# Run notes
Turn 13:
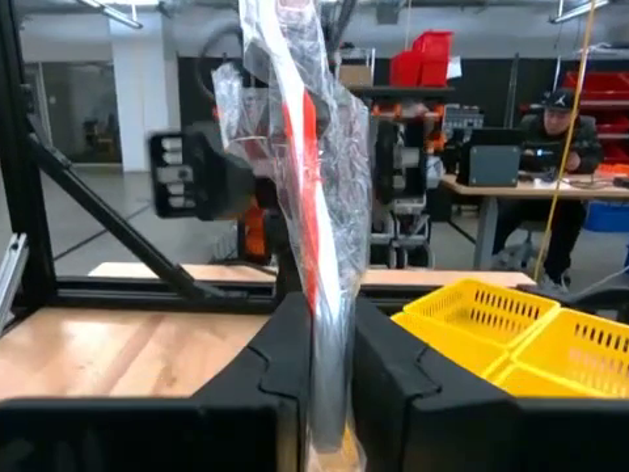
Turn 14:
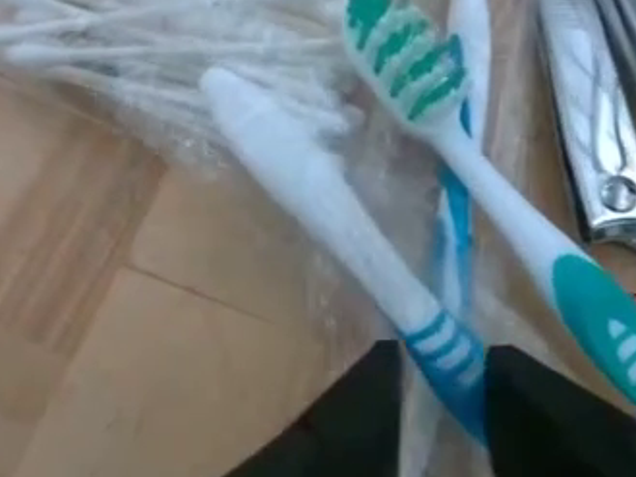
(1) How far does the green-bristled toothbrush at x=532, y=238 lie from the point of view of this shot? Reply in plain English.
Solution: Measured from the camera, the green-bristled toothbrush at x=532, y=238 is 0.11 m away.
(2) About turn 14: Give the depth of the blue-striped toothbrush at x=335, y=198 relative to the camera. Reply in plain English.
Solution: The camera sees the blue-striped toothbrush at x=335, y=198 at a depth of 0.12 m.
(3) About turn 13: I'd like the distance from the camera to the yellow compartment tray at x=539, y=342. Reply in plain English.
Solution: The camera sees the yellow compartment tray at x=539, y=342 at a depth of 0.44 m.
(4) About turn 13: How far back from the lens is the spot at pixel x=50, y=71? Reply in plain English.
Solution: The camera sees the spot at pixel x=50, y=71 at a depth of 4.21 m.
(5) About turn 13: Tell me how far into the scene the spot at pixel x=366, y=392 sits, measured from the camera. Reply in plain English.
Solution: The camera sees the spot at pixel x=366, y=392 at a depth of 0.08 m.
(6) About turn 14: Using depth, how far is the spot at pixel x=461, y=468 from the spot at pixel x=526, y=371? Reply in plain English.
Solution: A string stretched from the spot at pixel x=461, y=468 to the spot at pixel x=526, y=371 would measure 0.04 m.
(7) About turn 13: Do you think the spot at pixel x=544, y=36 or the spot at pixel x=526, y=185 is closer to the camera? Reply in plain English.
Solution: Measured from the camera, the closer of the spot at pixel x=544, y=36 and the spot at pixel x=526, y=185 is the spot at pixel x=526, y=185.
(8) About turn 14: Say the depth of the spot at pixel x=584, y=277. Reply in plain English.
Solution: The distance from the camera to the spot at pixel x=584, y=277 is 0.11 m.
